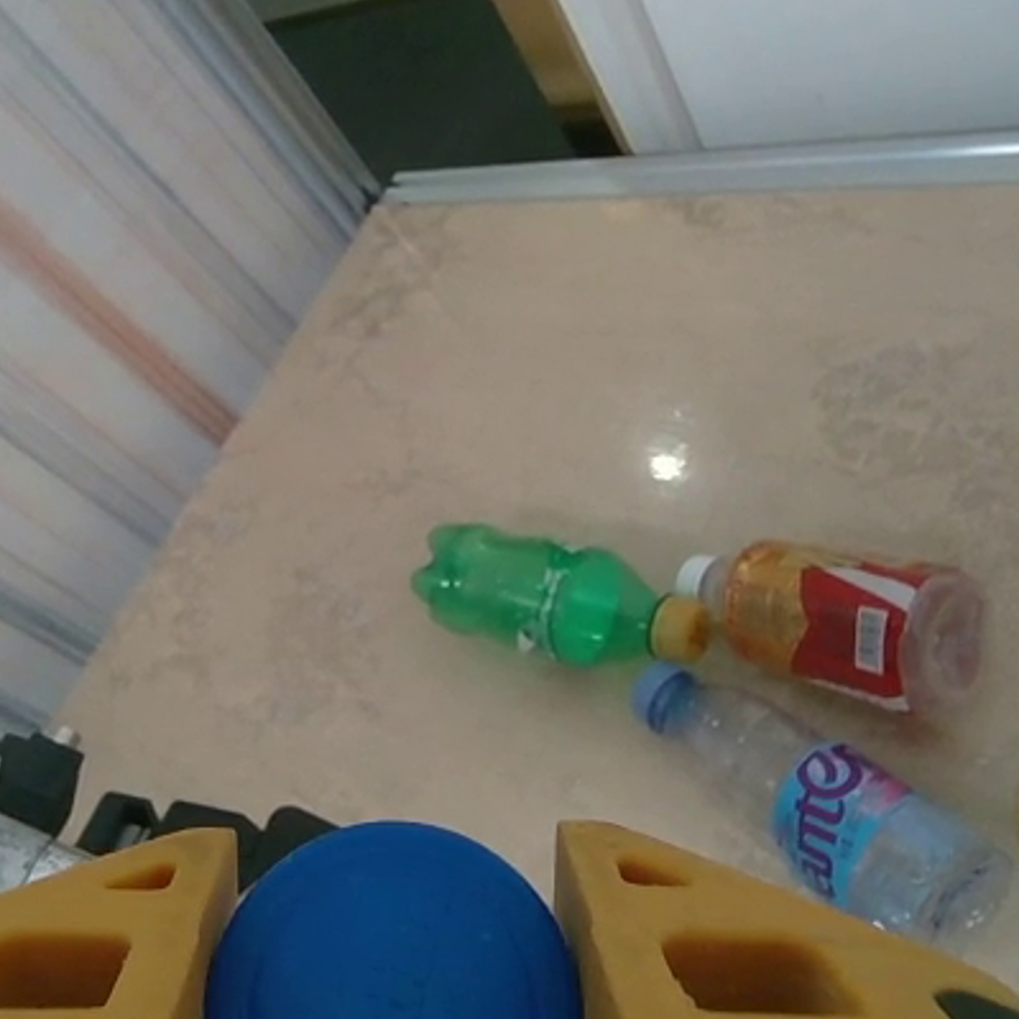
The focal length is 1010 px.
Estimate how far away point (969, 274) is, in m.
0.529
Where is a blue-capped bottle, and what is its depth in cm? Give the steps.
Position in the image: (861, 836)
Opposite edges: (781, 849), (848, 746)
Size in pixels = √((848 - 781)² + (849 - 746)²) = 123 px
True size ≈ 4.6 cm
Depth = focal length × true size / size in pixels = 1010 × 4.6 / 123 = 37.8 cm
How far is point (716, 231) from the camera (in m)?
0.649
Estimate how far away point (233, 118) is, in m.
0.845
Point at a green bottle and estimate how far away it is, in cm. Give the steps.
Position in the image: (560, 603)
Opposite edges: (550, 656), (572, 551)
Size in pixels = √((572 - 550)² + (656 - 551)²) = 107 px
True size ≈ 5.3 cm
Depth = focal length × true size / size in pixels = 1010 × 5.3 / 107 = 50.0 cm
